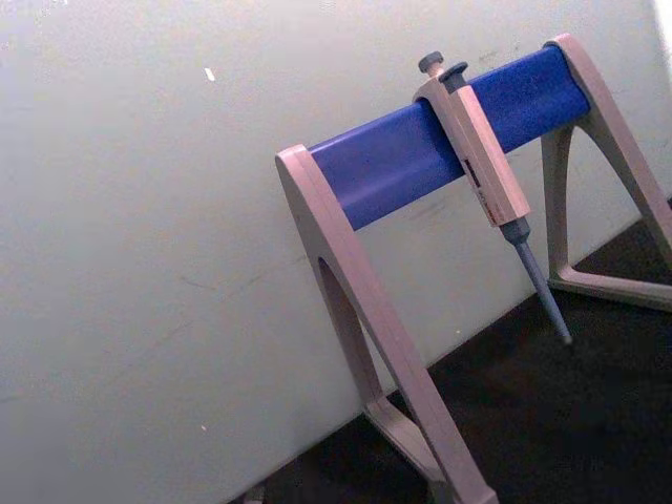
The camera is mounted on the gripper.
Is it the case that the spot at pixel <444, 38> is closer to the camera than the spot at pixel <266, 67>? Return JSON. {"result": false}
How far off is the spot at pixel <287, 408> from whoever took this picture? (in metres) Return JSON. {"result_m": 0.408}
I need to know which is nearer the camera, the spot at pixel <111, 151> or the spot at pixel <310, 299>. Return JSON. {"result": "spot at pixel <111, 151>"}
